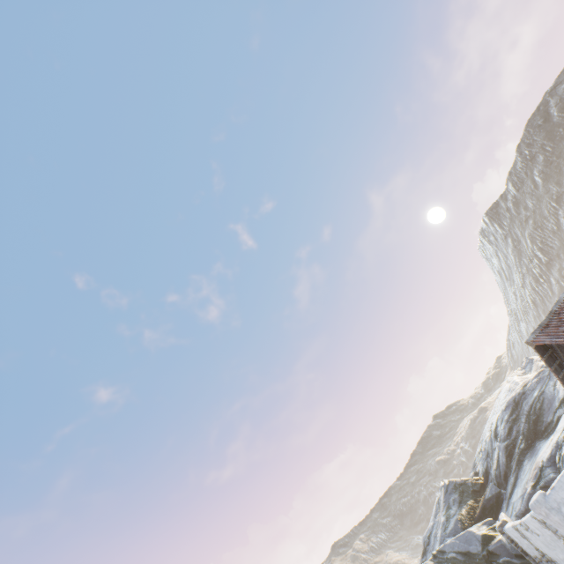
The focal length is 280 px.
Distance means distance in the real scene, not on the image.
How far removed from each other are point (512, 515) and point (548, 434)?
6344 mm

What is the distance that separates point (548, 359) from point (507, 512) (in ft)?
53.6

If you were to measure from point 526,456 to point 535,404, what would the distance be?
14.0ft

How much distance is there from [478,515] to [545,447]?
304 inches

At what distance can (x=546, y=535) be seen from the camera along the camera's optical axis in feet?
38.1

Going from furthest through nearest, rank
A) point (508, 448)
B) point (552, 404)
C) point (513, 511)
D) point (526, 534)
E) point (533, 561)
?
point (508, 448) > point (552, 404) > point (513, 511) > point (533, 561) > point (526, 534)

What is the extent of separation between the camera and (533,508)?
1117 centimetres

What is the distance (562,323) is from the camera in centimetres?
1119

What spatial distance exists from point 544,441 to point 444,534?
33.2 ft

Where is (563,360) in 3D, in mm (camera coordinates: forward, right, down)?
(11516, 11498, 3221)

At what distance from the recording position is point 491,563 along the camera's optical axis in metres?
16.2

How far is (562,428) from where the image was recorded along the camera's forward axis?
17.9 m

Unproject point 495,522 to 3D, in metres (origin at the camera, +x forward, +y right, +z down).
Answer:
(18.16, 13.76, 15.46)

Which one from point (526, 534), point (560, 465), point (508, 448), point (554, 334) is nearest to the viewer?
point (554, 334)

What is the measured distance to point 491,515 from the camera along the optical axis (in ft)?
69.9

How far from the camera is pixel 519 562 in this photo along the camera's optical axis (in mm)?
15438

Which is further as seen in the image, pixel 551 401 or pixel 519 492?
pixel 551 401

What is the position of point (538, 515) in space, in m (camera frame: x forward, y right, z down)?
(11.24, 10.21, 9.33)

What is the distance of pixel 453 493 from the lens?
24000 millimetres

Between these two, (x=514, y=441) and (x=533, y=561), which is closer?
(x=533, y=561)

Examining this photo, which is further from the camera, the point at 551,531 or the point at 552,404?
the point at 552,404

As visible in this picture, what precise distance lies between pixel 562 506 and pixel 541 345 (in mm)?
5976

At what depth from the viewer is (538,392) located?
76.1 ft
